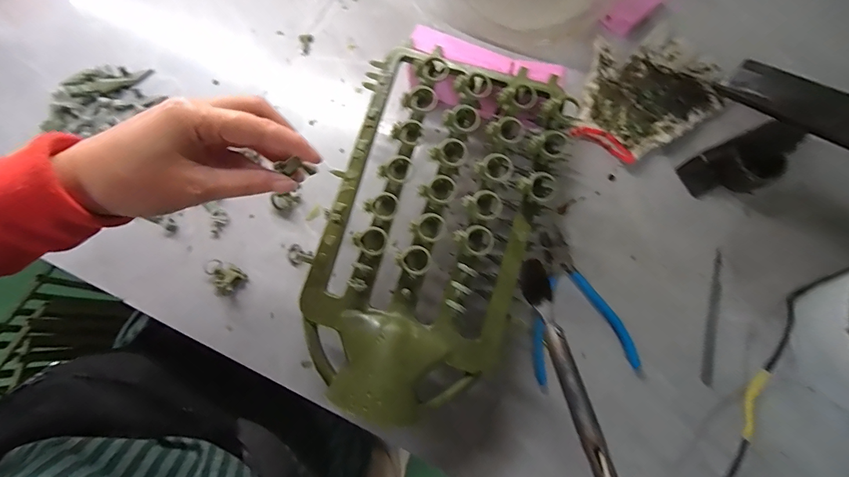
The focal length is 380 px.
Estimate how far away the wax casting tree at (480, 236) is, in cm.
33.2
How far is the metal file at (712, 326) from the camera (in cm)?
38.5
